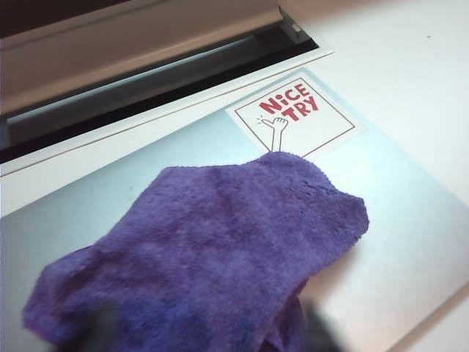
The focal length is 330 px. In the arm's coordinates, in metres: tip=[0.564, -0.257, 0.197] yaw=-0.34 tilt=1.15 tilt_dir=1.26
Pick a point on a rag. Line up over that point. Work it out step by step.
Rag: at (205, 248)
Where the gripper would land: below the image
Offset right in the image ≈ -0.017 m
Offset up in the image ≈ 0.055 m
Image right, in the arm's axes = (cos(yaw), sin(yaw)) = (cos(-0.34), sin(-0.34)) = (0.943, -0.333)
Image up, in the arm's axes = (-sin(yaw), cos(yaw)) = (0.333, 0.943)
Move = offset right × image right + offset up × image up = -0.017 × (0.943, -0.333) + 0.055 × (0.333, 0.943) = (0.002, 0.058) m
Goal = tip + move = (0.564, -0.257) + (0.002, 0.058) = (0.566, -0.199) m
Distance to move = √(0.002² + 0.058²) = 0.058 m
Lined up before moving (within 0.02 m)? 0.058 ≥ 0.02, so no
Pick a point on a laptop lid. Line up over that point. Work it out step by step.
Laptop lid: at (410, 242)
Where the gripper would land: below the image
Offset right in the image ≈ 0.123 m
Offset up in the image ≈ 0.082 m
Image right, in the arm's axes = (cos(yaw), sin(yaw)) = (cos(-0.34), sin(-0.34)) = (0.943, -0.333)
Image up, in the arm's axes = (-sin(yaw), cos(yaw)) = (0.333, 0.943)
Move = offset right × image right + offset up × image up = 0.123 × (0.943, -0.333) + 0.082 × (0.333, 0.943) = (0.143, 0.036) m
Goal = tip + move = (0.564, -0.257) + (0.143, 0.036) = (0.707, -0.221) m
Distance to move = √(0.143² + 0.036²) = 0.147 m
Lined up before moving (within 0.02 m)? 0.147 ≥ 0.02, so no
